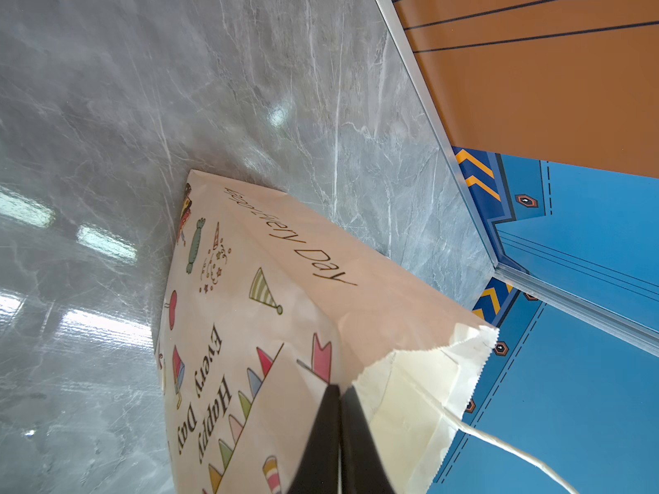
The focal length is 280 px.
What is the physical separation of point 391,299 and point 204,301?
0.125 m

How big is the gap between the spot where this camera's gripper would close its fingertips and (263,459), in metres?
0.041

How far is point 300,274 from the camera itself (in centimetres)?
12.2

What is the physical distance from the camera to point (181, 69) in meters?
0.255

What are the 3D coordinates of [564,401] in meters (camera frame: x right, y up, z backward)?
(0.643, -0.396, -0.733)

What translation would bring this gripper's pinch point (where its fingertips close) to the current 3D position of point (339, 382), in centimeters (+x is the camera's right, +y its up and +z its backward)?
(-0.1, 0.9, 0.9)

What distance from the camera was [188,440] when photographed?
16.2cm

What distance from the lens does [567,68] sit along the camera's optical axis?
29.7cm

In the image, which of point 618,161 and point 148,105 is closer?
point 148,105

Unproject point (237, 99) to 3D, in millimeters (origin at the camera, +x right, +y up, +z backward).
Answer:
(-94, 143, -288)

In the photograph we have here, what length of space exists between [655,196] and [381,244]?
389 mm

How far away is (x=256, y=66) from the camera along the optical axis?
28.7 centimetres

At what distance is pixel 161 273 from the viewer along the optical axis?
306 mm

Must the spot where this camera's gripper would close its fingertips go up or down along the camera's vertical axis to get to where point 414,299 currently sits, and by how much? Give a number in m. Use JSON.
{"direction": "up", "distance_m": 0.027}

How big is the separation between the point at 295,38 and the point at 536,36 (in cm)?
26.4

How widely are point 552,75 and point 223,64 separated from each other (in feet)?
1.212

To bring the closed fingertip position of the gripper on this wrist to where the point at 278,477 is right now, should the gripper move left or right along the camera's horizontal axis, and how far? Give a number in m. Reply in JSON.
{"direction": "left", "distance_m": 0.022}

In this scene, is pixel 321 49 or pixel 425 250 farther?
pixel 425 250

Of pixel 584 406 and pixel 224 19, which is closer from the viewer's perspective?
pixel 224 19

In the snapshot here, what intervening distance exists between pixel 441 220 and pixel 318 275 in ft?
1.747

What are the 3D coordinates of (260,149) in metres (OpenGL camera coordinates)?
(-0.078, 0.104, -0.319)

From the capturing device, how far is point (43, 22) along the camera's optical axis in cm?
20.3

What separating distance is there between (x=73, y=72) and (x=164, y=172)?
3.49 inches

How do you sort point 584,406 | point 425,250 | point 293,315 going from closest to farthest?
point 293,315, point 425,250, point 584,406

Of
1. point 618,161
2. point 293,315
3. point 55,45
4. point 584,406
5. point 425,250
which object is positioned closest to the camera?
point 293,315

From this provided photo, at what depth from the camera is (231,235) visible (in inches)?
6.88

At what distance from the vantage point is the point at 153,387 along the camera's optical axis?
34.6cm
